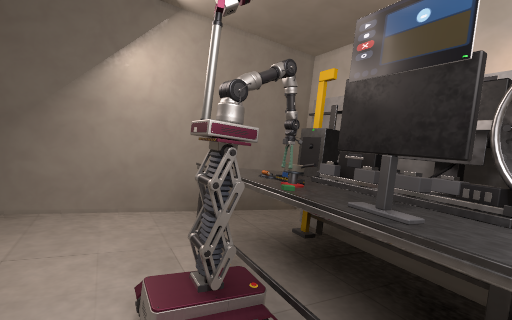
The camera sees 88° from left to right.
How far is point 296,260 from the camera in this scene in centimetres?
256.5

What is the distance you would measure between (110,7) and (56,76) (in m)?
1.044

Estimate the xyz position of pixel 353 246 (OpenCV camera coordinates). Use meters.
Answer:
(1.161, 1.030, 3.177)

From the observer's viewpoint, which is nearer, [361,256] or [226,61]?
[361,256]

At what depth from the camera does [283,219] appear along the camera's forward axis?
4077 mm

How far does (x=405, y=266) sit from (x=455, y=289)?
0.435 meters

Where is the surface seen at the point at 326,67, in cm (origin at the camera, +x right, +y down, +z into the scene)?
(120.0, -157.5, 454.3)

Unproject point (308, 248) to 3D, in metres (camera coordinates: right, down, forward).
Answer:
(0.577, 0.973, 2.933)

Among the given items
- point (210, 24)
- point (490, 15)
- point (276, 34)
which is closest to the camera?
point (490, 15)

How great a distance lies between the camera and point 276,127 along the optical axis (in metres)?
4.550

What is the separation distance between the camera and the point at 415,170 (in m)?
2.634

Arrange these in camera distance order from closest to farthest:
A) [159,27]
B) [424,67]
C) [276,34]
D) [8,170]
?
[424,67]
[8,170]
[159,27]
[276,34]

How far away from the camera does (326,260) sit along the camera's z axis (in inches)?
104.35

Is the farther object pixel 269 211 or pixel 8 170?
pixel 269 211

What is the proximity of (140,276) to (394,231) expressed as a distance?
178.3 cm

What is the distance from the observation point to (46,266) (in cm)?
193.6

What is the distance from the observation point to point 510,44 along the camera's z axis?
2471mm

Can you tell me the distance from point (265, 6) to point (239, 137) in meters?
2.699

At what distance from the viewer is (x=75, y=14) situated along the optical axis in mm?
3055

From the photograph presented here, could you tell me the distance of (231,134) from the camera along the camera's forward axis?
130.9 centimetres

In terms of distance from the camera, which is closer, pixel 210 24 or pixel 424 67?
pixel 424 67

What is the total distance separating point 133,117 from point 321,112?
2.399 meters

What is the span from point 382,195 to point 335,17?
9.763 ft
